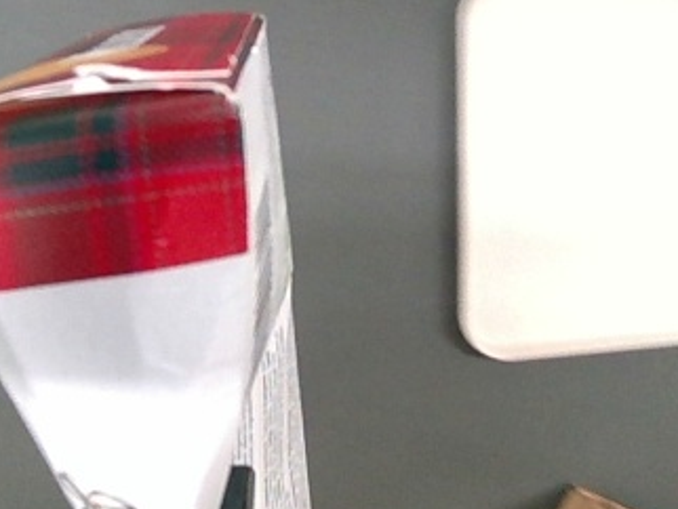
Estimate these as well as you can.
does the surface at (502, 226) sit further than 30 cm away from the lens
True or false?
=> true
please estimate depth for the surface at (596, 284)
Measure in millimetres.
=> 598
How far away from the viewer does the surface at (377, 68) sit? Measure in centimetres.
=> 53.4
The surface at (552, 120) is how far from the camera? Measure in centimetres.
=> 56.5
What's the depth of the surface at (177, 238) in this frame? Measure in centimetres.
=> 8.6
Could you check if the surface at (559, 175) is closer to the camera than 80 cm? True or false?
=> true
